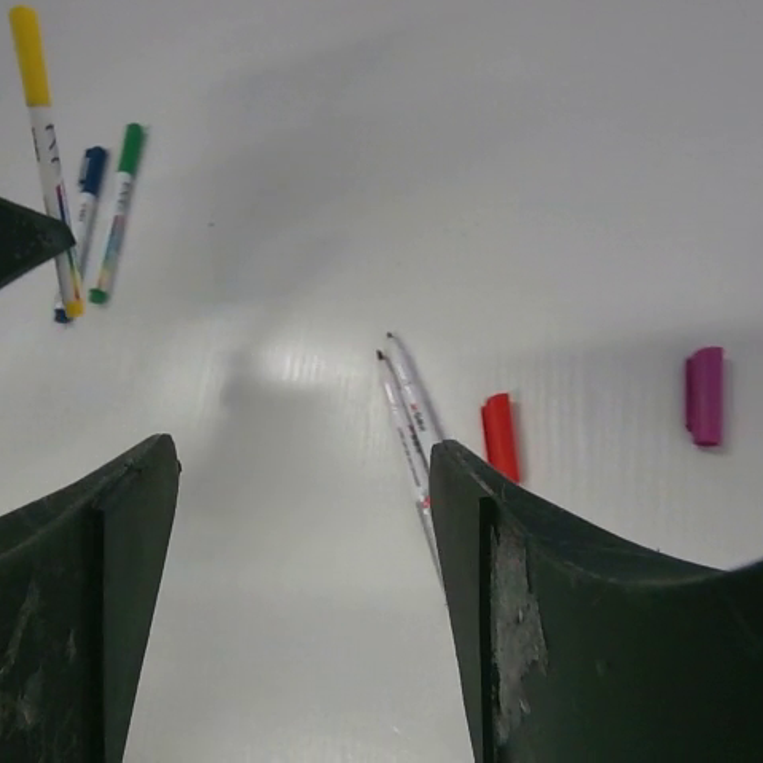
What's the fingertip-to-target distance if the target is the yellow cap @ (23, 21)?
Approx. 9.9 inches
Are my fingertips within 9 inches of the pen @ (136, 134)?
No
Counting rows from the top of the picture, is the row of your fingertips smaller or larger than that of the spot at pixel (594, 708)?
Smaller
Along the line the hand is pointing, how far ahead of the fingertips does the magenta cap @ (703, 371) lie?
Approx. 3.4 inches
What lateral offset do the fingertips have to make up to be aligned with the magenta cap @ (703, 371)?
Right 6.3 inches
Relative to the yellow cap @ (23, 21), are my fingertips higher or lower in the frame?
Lower
